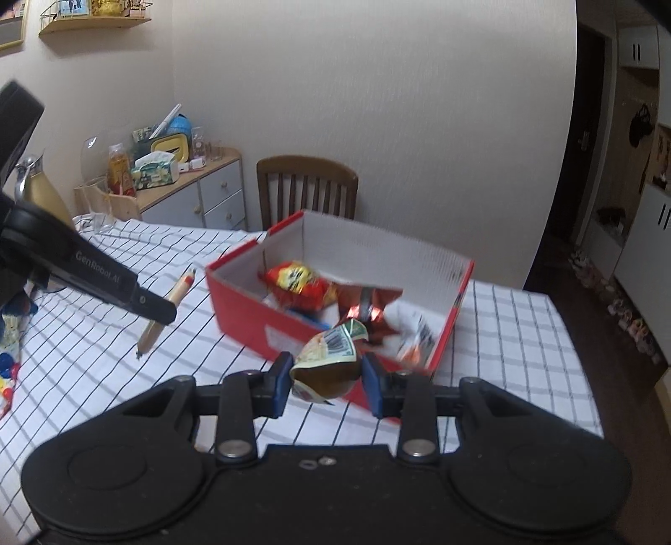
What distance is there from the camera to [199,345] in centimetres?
39.6

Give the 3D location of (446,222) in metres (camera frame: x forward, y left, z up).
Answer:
(1.156, -0.465, 0.251)

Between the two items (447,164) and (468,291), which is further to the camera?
(447,164)

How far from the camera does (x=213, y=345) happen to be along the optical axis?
39.8 cm

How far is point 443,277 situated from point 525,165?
87.6 cm

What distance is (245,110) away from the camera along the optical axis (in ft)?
3.547

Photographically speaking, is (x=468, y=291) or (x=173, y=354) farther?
(x=468, y=291)

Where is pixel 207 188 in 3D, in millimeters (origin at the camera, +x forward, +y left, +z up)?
(1026, 438, 352)

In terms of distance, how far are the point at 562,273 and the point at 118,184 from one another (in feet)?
9.095

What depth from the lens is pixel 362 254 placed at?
476 millimetres

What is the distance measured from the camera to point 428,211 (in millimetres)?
1153

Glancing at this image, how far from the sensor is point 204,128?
1158mm

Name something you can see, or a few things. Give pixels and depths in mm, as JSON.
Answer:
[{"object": "small wrapped snack", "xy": [331, 365], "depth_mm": 127}]

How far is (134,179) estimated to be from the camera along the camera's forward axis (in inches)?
33.31

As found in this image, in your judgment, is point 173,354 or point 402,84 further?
point 402,84

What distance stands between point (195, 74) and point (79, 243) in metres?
1.345

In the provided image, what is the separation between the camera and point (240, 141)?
116.5 cm

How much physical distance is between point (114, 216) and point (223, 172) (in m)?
0.489
